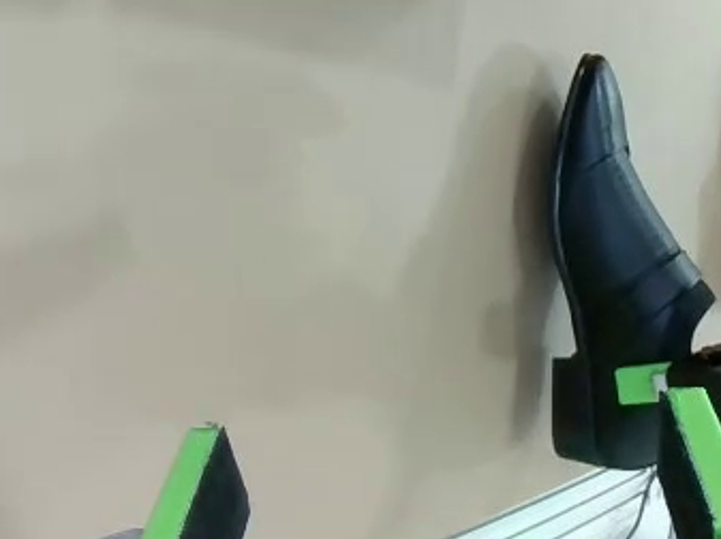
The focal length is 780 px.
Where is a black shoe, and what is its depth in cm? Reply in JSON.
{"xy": [640, 298], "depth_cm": 46.2}
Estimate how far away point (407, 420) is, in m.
0.45
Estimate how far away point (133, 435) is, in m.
0.32
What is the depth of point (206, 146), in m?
0.34
